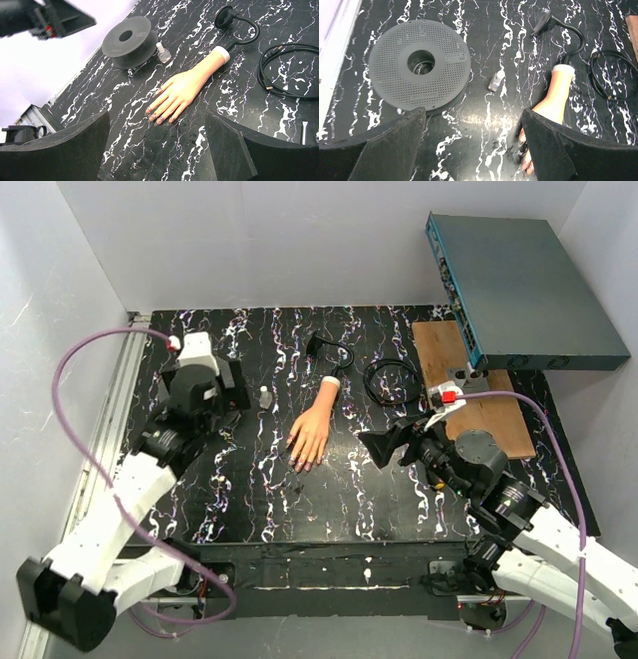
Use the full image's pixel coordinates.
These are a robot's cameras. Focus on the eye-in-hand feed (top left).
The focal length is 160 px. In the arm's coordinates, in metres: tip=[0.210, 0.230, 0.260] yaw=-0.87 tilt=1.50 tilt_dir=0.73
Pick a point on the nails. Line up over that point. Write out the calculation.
Nails: pixel (160, 120)
Spot straight below the gripper: (201, 164)
Error right in the image ≈ -0.085 m
Error up in the image ≈ 0.111 m
Image right, in the arm's axes = (cos(yaw), sin(yaw)) = (cos(-0.87), sin(-0.87)) = (0.645, -0.764)
Image up, in the arm's axes = (-sin(yaw), cos(yaw)) = (0.764, 0.645)
Move = error right × image right + error up × image up = -0.085 × (0.645, -0.764) + 0.111 × (0.764, 0.645) = (0.030, 0.137) m
New position = tip + move = (0.210, 0.230) + (0.030, 0.137) = (0.240, 0.367) m
Length of the move = √(0.030² + 0.137²) = 0.140 m
Lined up already (within 0.02 m)? 0.140 ≥ 0.02, so no
